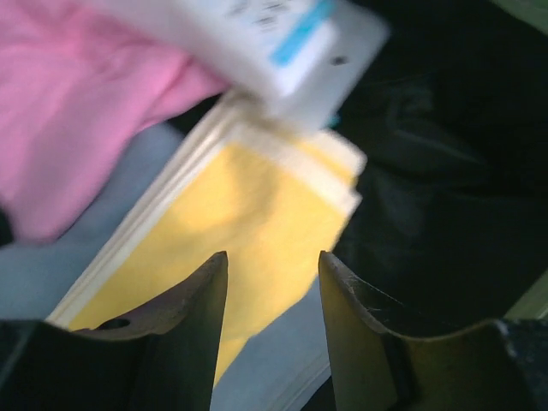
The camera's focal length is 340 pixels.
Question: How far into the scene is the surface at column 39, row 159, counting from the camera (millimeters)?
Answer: Close to 240 millimeters.

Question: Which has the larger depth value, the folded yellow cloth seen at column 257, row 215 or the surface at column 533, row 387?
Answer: The folded yellow cloth seen at column 257, row 215, by depth.

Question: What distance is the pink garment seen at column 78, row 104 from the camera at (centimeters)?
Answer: Somewhere near 23.5 centimeters.

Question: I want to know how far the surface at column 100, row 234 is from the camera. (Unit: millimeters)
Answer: The surface at column 100, row 234 sits about 224 millimeters away.

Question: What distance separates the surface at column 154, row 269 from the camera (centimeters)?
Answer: It's about 20.6 centimeters away.

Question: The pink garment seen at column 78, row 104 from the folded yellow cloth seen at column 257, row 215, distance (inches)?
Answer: Looks like 6.1 inches.

